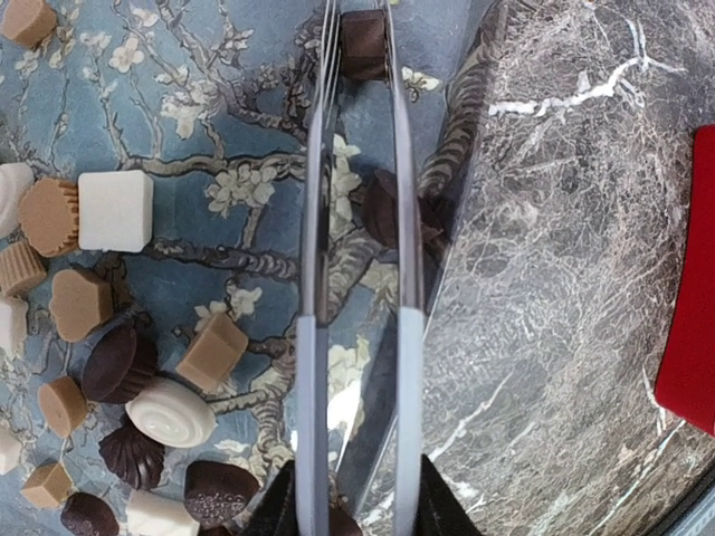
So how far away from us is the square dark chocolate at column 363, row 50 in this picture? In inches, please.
Roughly 4.3 inches from the viewpoint.
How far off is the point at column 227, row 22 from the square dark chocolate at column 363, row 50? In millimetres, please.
The distance is about 61 millimetres.
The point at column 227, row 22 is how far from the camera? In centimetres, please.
Roughly 12.4 centimetres from the viewpoint.
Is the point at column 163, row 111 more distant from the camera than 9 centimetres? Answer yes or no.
yes
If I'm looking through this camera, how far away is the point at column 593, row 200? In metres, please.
Roughly 0.155 metres.
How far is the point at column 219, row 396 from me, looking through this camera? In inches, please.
Its depth is about 5.7 inches.
